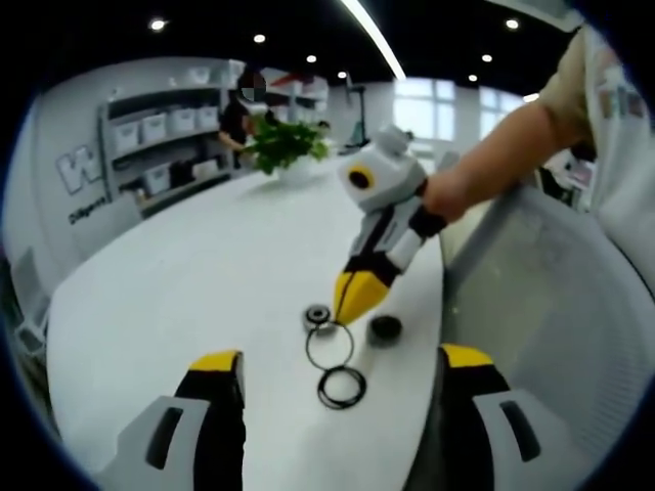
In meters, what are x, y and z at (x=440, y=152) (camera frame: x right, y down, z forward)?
(2.365, -2.231, 4.161)

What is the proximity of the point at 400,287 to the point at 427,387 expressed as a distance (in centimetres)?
16.1

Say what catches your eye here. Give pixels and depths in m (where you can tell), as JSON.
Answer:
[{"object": "metal wheel", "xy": [386, 326], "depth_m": 0.230}, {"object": "rubber ring", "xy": [307, 346]}, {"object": "loose rings", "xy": [341, 387]}]

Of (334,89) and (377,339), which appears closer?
(377,339)

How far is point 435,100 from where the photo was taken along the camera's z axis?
364.9 cm

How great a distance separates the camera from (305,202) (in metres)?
0.69

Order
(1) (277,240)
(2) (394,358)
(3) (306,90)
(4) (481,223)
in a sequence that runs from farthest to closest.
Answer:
(3) (306,90), (1) (277,240), (4) (481,223), (2) (394,358)

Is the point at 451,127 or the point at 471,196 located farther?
the point at 451,127

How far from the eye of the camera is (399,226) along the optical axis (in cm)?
18.3

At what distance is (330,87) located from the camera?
13.498 ft

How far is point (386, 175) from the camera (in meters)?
0.19

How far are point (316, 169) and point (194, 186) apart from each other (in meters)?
1.89

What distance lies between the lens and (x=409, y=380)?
0.19 m

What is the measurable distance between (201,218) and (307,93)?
3.77 metres

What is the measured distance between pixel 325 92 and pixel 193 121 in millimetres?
3161

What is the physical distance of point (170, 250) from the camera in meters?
0.46

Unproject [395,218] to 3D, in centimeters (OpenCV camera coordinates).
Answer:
(5.5, -3.1, 19.6)

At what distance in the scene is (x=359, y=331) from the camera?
249mm
